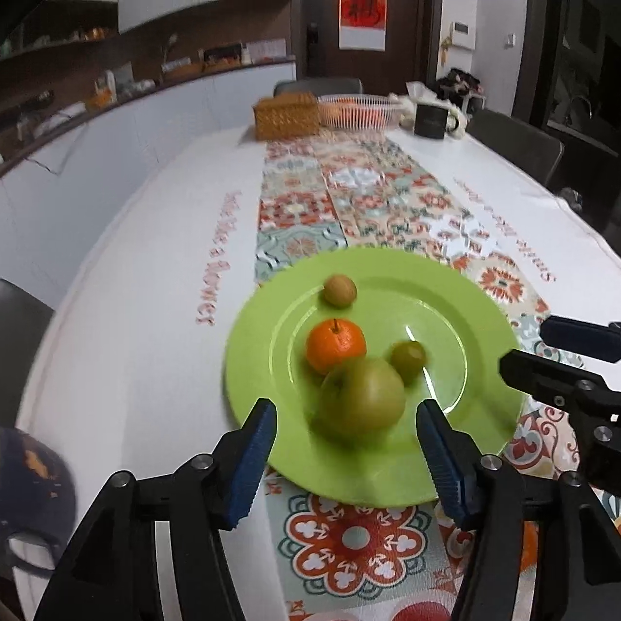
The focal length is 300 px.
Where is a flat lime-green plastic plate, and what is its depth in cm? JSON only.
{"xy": [474, 300], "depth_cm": 24.1}
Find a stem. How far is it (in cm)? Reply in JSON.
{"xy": [335, 327], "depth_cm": 19.1}
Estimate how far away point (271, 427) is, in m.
0.11
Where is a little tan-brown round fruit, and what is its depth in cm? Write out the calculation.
Position in the image: (340, 290)
Edge pixels: (323, 284), (355, 300)
Apparent span = √((355 − 323)² + (300 − 284)²) = 36 px
Actual span ≈ 2.9 cm
Depth = focal length × actual span / apparent span = 300 × 2.9 / 36 = 24.2 cm
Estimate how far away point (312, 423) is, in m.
0.18
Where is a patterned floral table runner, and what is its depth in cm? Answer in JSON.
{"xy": [350, 207], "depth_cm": 37.2}
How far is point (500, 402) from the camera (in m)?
0.18
